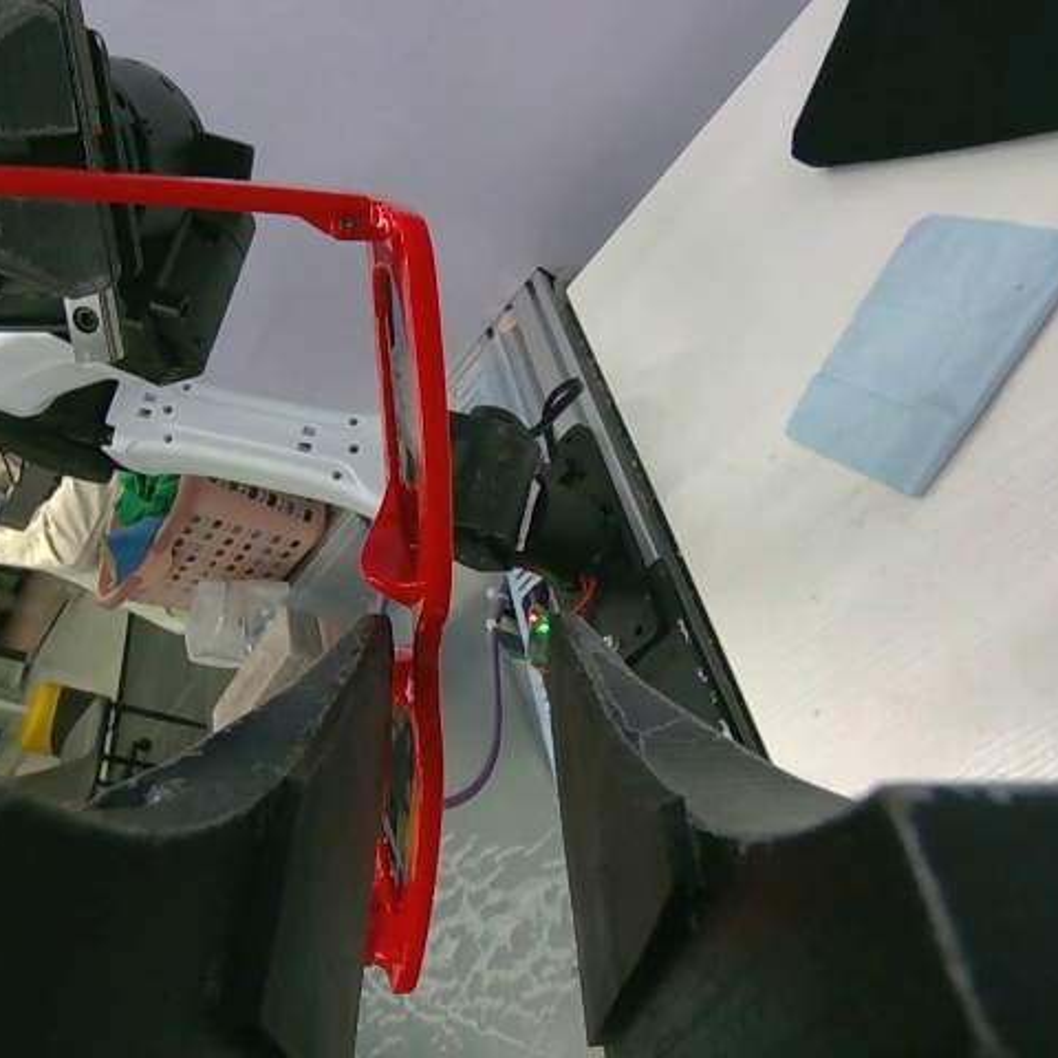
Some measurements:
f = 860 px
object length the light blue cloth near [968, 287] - 13.8 cm
